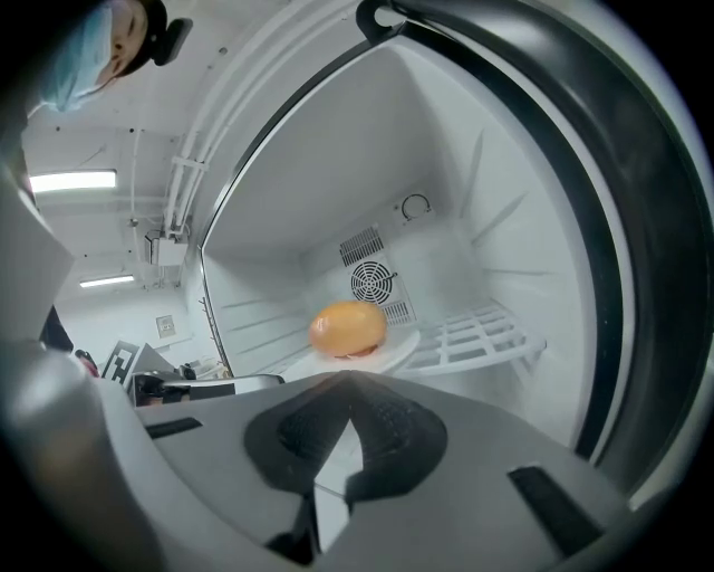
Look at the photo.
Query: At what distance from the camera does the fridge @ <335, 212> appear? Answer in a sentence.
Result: The fridge @ <335, 212> has a depth from the camera of 283 mm.
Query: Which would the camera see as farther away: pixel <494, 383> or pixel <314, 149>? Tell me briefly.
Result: For pixel <494, 383> versus pixel <314, 149>, the deeper object is pixel <494, 383>.
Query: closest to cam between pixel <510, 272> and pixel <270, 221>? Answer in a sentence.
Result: In this photo, of pixel <510, 272> and pixel <270, 221>, the one closer to the camera is pixel <510, 272>.
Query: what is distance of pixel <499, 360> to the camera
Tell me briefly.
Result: Pixel <499, 360> lies at roughly 86 mm from the camera.
